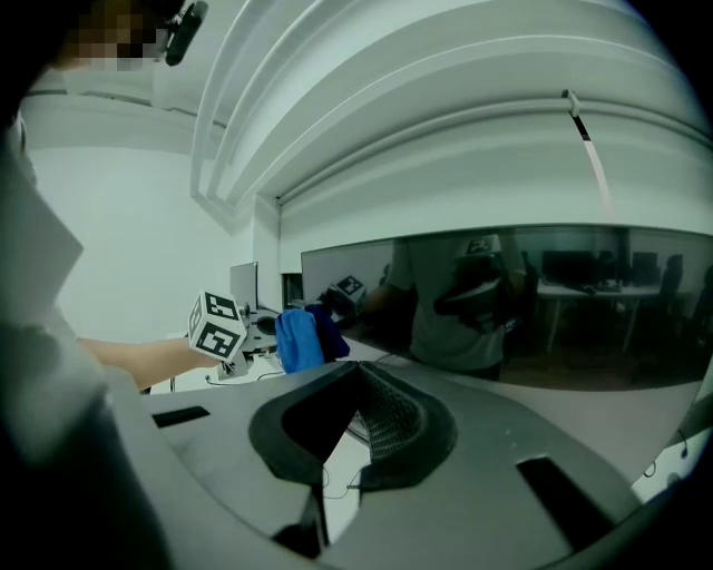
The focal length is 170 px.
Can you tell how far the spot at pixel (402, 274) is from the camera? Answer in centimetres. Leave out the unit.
18.1
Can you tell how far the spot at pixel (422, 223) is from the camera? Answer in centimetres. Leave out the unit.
57.8
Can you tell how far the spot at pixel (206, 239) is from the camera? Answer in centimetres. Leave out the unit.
147.1
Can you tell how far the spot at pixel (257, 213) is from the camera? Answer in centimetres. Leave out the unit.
118.2
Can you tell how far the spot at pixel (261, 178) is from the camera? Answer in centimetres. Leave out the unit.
108.6
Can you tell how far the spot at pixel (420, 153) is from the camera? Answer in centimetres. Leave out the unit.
55.8
